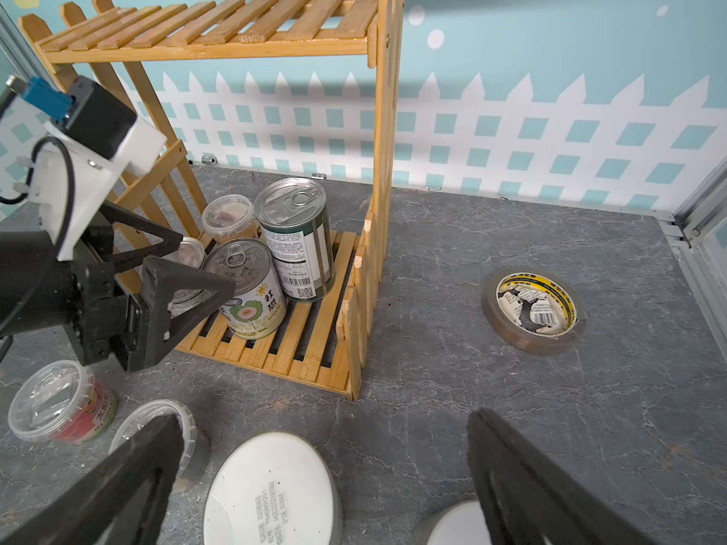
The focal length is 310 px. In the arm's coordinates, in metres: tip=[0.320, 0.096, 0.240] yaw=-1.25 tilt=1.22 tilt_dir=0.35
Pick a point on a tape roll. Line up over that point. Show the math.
Tape roll: at (534, 311)
Where the gripper would land: (350, 525)
Offset right in the image ≈ 0.222 m
Offset up in the image ≈ 0.177 m
Image right, in the arm's axes = (cos(yaw), sin(yaw)) = (cos(-1.25), sin(-1.25)) = (0.315, -0.949)
Image up, in the arm's axes = (-sin(yaw), cos(yaw)) = (0.949, 0.315)
Move = offset right × image right + offset up × image up = 0.222 × (0.315, -0.949) + 0.177 × (0.949, 0.315) = (0.238, -0.155) m
Target = tip + move = (0.320, 0.096) + (0.238, -0.155) = (0.558, -0.059) m
Length of the move = √(0.238² + (-0.155)²) = 0.284 m
Lined up before moving (within 0.02 m)? 0.284 ≥ 0.02, so no
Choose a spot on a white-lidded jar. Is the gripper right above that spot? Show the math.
White-lidded jar: at (64, 407)
Where the gripper would land: (350, 525)
Offset right in the image ≈ -0.265 m
Offset up in the image ≈ 0.078 m
Image right, in the arm's axes = (cos(yaw), sin(yaw)) = (cos(-1.25), sin(-1.25)) = (0.315, -0.949)
Image up, in the arm's axes = (-sin(yaw), cos(yaw)) = (0.949, 0.315)
Move = offset right × image right + offset up × image up = -0.265 × (0.315, -0.949) + 0.078 × (0.949, 0.315) = (-0.009, 0.276) m
Target = tip + move = (0.320, 0.096) + (-0.009, 0.276) = (0.311, 0.372) m
Length of the move = √((-0.009)² + 0.276²) = 0.276 m
Lined up (within 0.02 m)? 0.276 ≥ 0.02, so no
